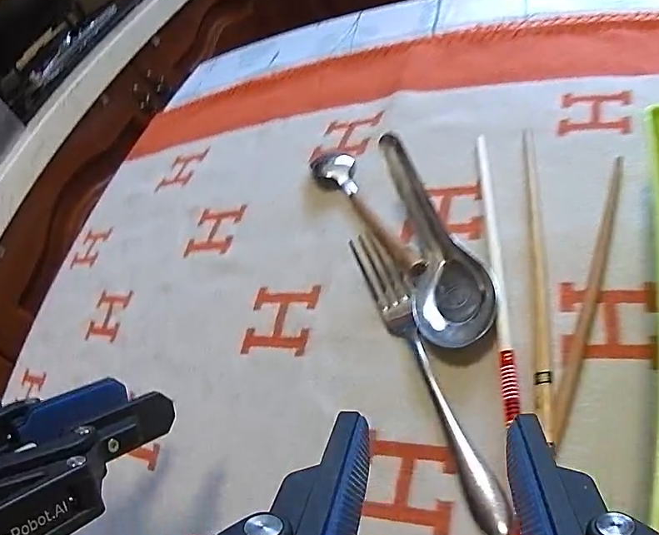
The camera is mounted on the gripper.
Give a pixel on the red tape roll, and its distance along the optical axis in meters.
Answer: I can't spot any red tape roll.
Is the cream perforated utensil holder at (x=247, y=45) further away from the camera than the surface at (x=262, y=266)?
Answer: I can't answer that: there isn't a cream perforated utensil holder in the photo.
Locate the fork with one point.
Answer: (x=431, y=368)
